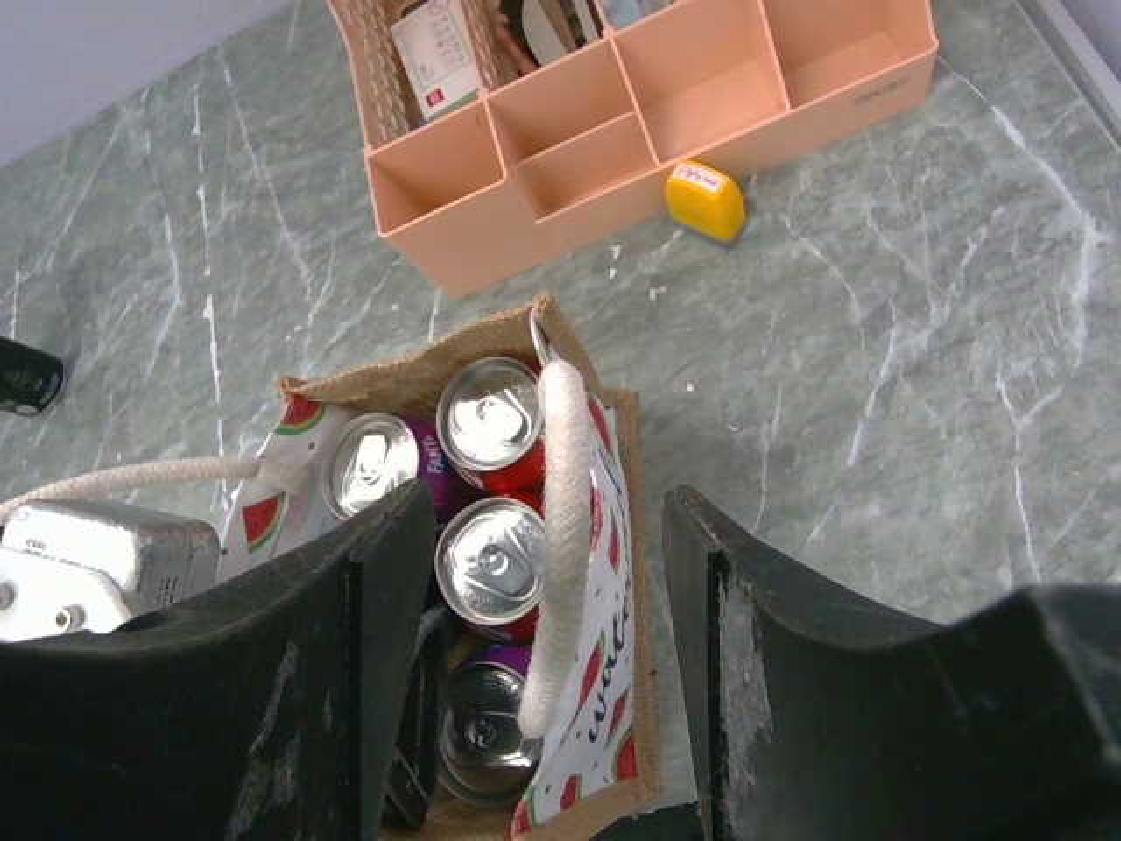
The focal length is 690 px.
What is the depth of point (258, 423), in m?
0.51
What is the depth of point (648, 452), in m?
0.40
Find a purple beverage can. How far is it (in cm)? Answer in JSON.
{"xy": [487, 763], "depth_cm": 26.9}
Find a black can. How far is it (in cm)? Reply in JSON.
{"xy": [28, 372], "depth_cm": 55.1}
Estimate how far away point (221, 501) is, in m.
0.50
